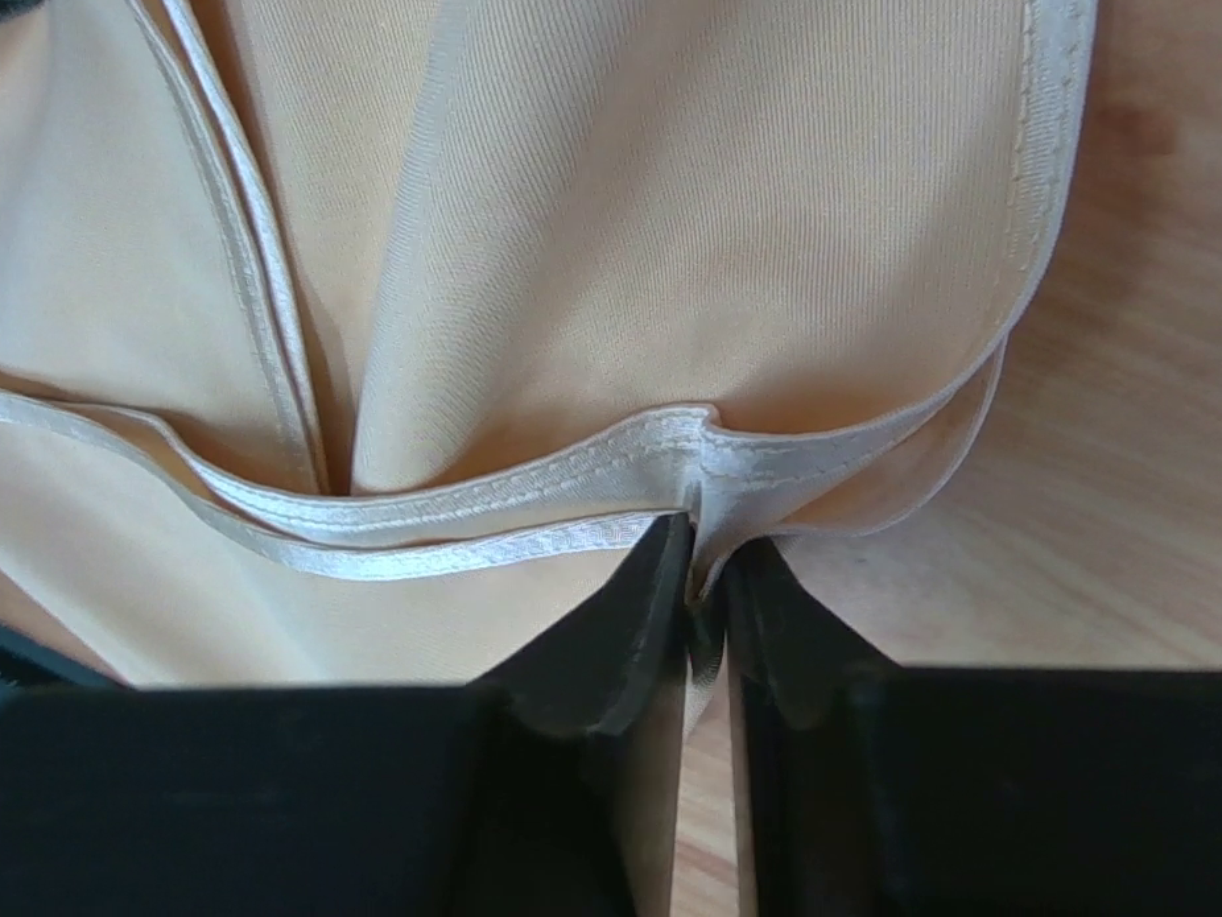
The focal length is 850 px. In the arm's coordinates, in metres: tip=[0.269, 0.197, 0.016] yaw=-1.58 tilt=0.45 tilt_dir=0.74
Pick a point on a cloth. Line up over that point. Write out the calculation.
Cloth: pixel (417, 268)
Spot straight below the gripper: (705, 536)
Offset right in the picture ≈ -0.046 m
Offset up in the picture ≈ 0.046 m
Picture right, in the arm's axes = (cos(yaw), sin(yaw)) = (cos(-1.58), sin(-1.58)) = (-0.009, -1.000)
Picture up, in the arm's axes = (-sin(yaw), cos(yaw)) = (1.000, -0.009)
Move = offset right × picture right + offset up × picture up = -0.046 × (-0.009, -1.000) + 0.046 × (1.000, -0.009) = (0.046, 0.046) m
Goal = tip + move = (0.269, 0.197) + (0.046, 0.046) = (0.315, 0.243) m
Length of the move = √(0.046² + 0.046²) = 0.065 m
Lined up to begin with (within 0.02 m)? 0.065 ≥ 0.02, so no
